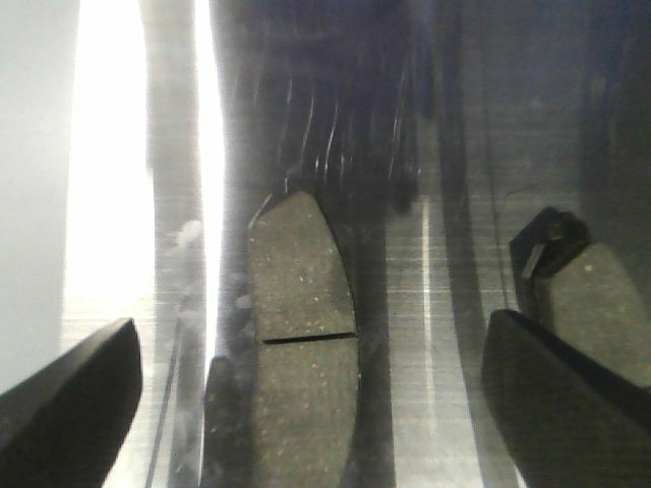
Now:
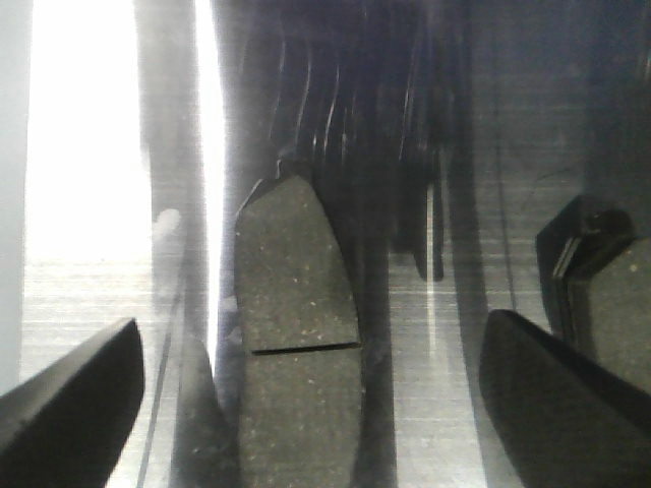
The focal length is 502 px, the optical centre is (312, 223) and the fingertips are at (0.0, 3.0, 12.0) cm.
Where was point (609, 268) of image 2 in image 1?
[568, 269]
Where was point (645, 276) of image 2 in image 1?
[598, 274]
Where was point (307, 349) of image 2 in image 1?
[311, 339]
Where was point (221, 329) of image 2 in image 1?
[236, 323]
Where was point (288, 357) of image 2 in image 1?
[295, 345]
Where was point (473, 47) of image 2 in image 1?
[451, 83]
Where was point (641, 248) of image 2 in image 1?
[594, 251]
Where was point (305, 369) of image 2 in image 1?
[310, 355]
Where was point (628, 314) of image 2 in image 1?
[584, 307]
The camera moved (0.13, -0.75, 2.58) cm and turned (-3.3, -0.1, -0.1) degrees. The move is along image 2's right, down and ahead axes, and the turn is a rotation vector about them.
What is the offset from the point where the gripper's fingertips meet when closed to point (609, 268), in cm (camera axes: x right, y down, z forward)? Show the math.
Same point in image 1: (568, 269)
Lens distortion: small
Without the rotation = (568, 269) rotated by (3.3, 0.1, 0.1) degrees = (568, 240)
Parallax in x = 568 - 609 = -41 px
Pixels from centre = 568 - 312 = 256 px
Depth = (focal length * move right - pixels from centre * move ahead) / parallax = (502 * 0.13 - 256 * 2.58) / (-41) = (65.26 - 660.48) / (-41) = -595.22 / (-41) = 14.5 cm
Right of the camera = (x - centre x) * depth / focal length = (609 - 312) * 14.5 / 502 = 8.6 cm
Down from the camera = (y - centre y) * depth / focal length = (268 - 223) * 14.5 / 502 = 1.3 cm
From the fingertips = (right, down, depth) - fingertips = (8.6, 1.3, 14.5) - (0.0, 3.0, 12.0) = (8.6, -1.7, 2.5) cm
Between the fingers? no
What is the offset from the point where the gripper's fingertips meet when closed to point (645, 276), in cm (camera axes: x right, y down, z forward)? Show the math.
Same point in image 1: (598, 274)
Lens distortion: small
Without the rotation = (598, 274) rotated by (3.3, 0.1, 0.1) degrees = (598, 245)
Parallax in x = 598 - 645 = -47 px
Pixels from centre = 598 - 312 = 286 px
Depth = (focal length * move right - pixels from centre * move ahead) / parallax = (502 * 0.13 - 286 * 2.58) / (-47) = (65.26 - 737.88) / (-47) = -672.62 / (-47) = 14.3 cm
Right of the camera = (x - centre x) * depth / focal length = (645 - 312) * 14.3 / 502 = 9.5 cm
Down from the camera = (y - centre y) * depth / focal length = (276 - 223) * 14.3 / 502 = 1.5 cm
From the fingertips = (right, down, depth) - fingertips = (9.5, 1.5, 14.3) - (0.0, 3.0, 12.0) = (9.5, -1.5, 2.3) cm
Between the fingers? no
